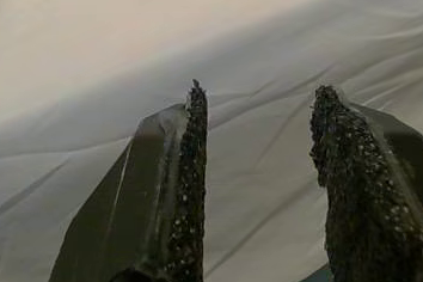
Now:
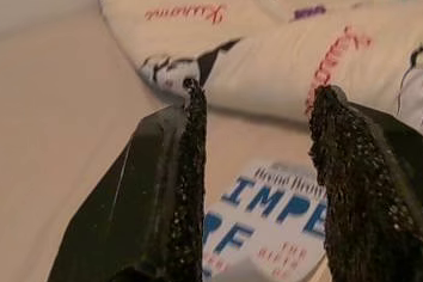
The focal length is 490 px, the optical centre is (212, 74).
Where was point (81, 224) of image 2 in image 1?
on the gripper
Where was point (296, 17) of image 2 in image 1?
out of view
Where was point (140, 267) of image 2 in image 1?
on the gripper
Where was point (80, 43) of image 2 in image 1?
out of view
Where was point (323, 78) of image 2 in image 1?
out of view
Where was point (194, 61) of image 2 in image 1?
out of view
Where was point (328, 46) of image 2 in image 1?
out of view
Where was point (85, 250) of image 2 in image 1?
on the gripper
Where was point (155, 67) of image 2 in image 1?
out of view
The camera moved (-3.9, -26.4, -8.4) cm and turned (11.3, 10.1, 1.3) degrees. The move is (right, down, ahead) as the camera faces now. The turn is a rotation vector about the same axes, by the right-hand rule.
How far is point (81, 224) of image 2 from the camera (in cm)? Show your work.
Match in image 1: it moves with the camera, so can't triangulate
Estimated depth ≈ 6.7 cm
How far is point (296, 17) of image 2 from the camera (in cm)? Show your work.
Match in image 1: out of view, so can't triangulate
Estimated depth ≈ 80.6 cm
